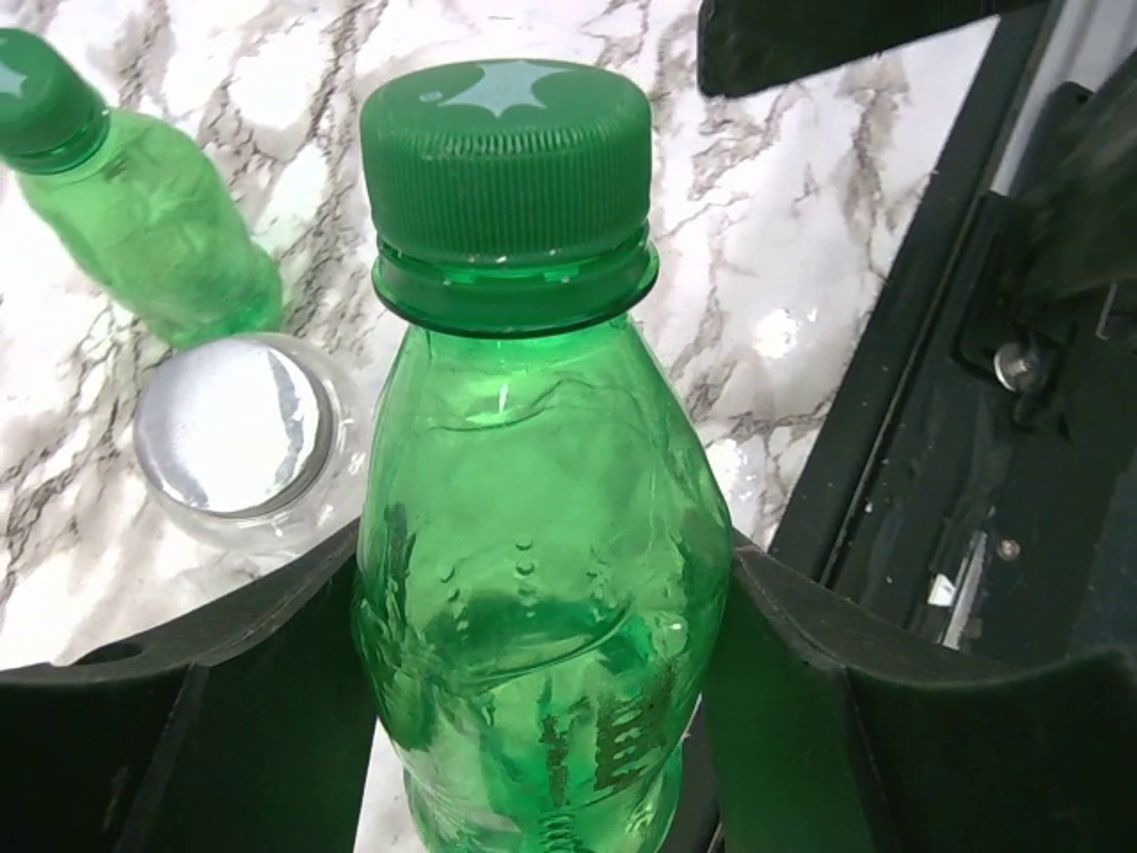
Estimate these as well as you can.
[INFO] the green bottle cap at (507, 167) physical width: 2.7 centimeters
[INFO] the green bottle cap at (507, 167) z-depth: 5.9 centimeters
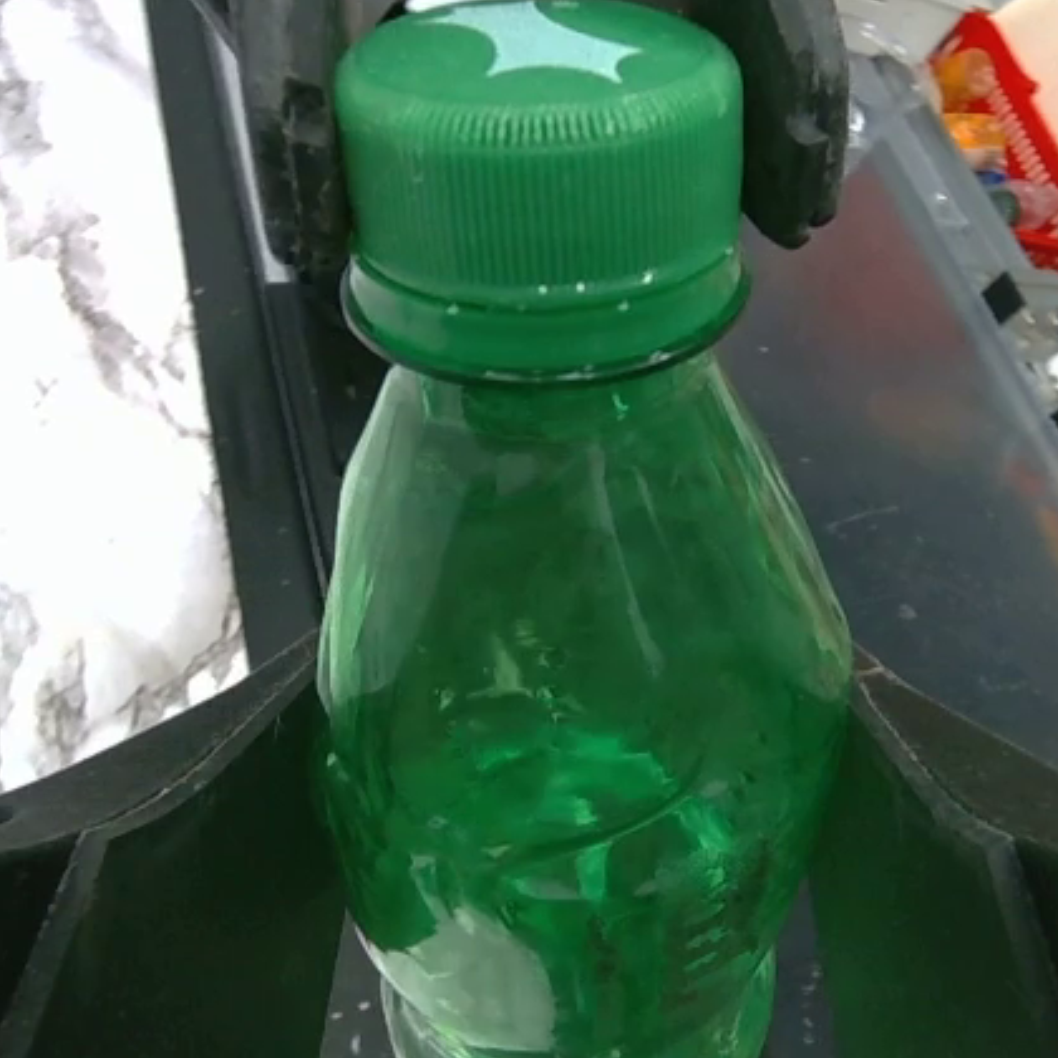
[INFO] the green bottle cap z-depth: 6.2 centimeters
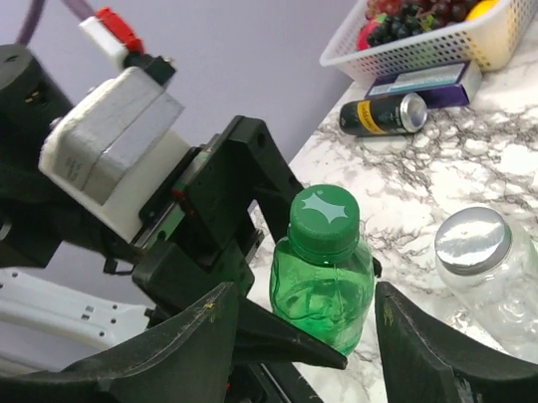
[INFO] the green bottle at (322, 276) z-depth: 18.3 centimeters
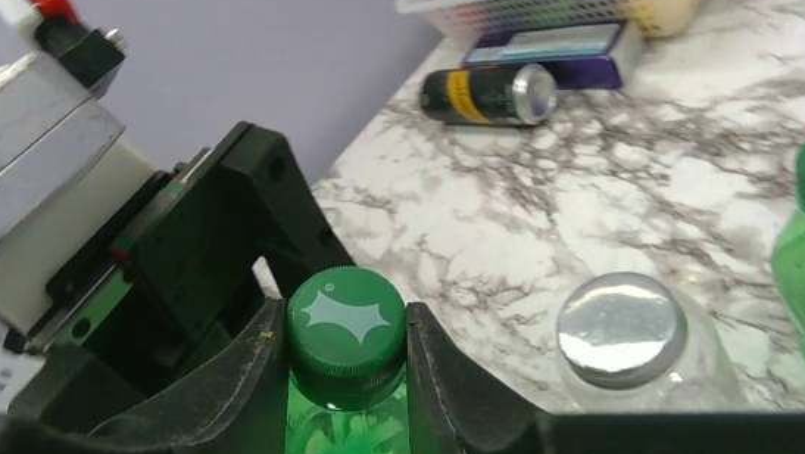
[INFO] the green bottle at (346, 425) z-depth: 15.3 centimeters
